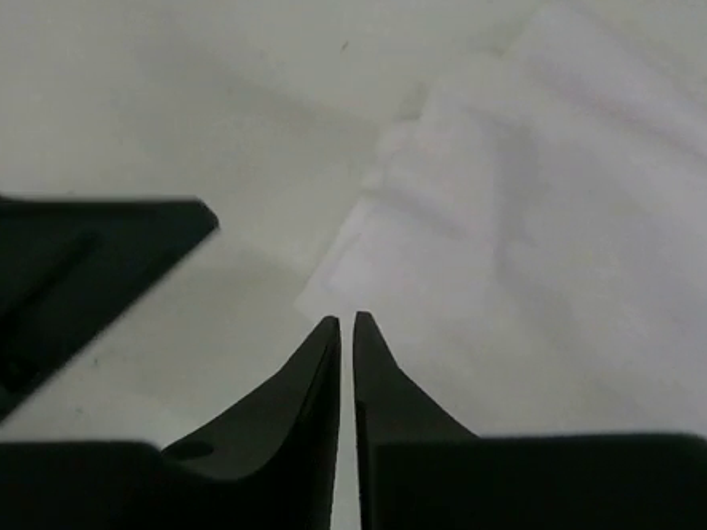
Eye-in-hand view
**If I'm looking through this camera, how far away is the spot at pixel (115, 32)?**
It's 42.9 centimetres away.

**Which is the closer of the two, the spot at pixel (122, 61) or the spot at pixel (564, 101)?**
It looks like the spot at pixel (564, 101) is nearer.

**Would you say the spot at pixel (126, 240) or the spot at pixel (297, 326) is farther from the camera?**
It would be the spot at pixel (297, 326).

**Next: the spot at pixel (43, 241) or the spot at pixel (612, 71), which is closer to the camera?**
That's the spot at pixel (43, 241).

**how far between the spot at pixel (564, 101) and the spot at pixel (122, 61)**
Roughly 30.0 centimetres.

**Give me the direct distance from the spot at pixel (612, 71) to the spot at pixel (297, 326).**
About 19.1 centimetres, straight-line.

